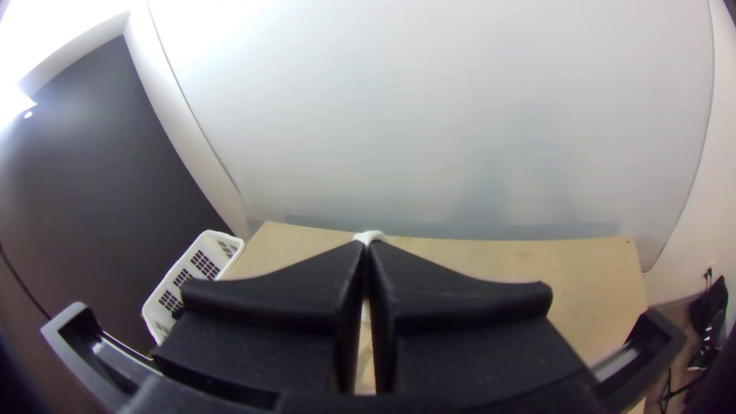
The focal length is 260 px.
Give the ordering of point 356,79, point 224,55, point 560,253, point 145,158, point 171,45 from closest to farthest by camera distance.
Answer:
1. point 560,253
2. point 356,79
3. point 224,55
4. point 171,45
5. point 145,158

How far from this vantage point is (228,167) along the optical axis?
1.158 metres

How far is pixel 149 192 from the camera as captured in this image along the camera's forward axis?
124.9cm

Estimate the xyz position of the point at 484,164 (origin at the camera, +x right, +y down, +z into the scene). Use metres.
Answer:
(0.284, -0.028, 0.603)

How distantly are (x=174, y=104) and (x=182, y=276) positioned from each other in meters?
0.866

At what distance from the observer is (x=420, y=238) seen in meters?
0.661

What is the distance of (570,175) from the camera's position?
0.504 metres

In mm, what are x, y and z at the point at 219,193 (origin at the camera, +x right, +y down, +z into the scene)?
(-900, 108, 1413)

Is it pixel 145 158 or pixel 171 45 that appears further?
pixel 145 158

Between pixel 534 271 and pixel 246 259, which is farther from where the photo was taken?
pixel 246 259

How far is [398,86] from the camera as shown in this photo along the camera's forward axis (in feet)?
1.896

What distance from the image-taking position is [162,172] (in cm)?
132.7

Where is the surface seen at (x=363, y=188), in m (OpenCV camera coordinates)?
(-0.017, 0.042, 0.833)

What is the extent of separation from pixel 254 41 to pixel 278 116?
10.12 inches

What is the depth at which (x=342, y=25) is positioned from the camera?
533mm

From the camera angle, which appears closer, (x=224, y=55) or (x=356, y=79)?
(x=356, y=79)

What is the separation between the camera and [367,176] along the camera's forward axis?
79.2 centimetres

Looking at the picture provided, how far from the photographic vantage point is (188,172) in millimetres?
1493

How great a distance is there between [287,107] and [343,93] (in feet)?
0.703

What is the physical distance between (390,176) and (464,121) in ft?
0.909

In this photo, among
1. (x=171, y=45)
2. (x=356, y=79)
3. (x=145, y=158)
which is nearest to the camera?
(x=356, y=79)

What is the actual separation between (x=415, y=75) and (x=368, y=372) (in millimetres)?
626

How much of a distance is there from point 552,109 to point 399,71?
34.9 centimetres
